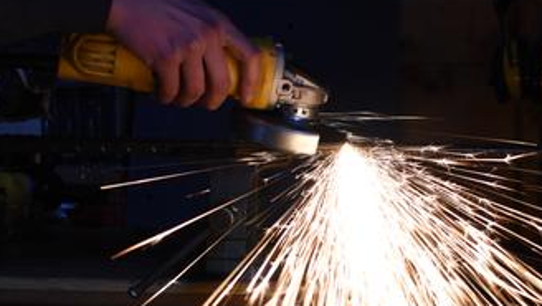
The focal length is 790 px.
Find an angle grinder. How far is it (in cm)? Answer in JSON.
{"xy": [265, 106], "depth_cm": 76.3}
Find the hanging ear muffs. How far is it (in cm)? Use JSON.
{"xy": [537, 53], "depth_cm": 128.3}
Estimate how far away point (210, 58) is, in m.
0.71
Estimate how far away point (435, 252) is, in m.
1.14
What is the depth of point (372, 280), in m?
1.09
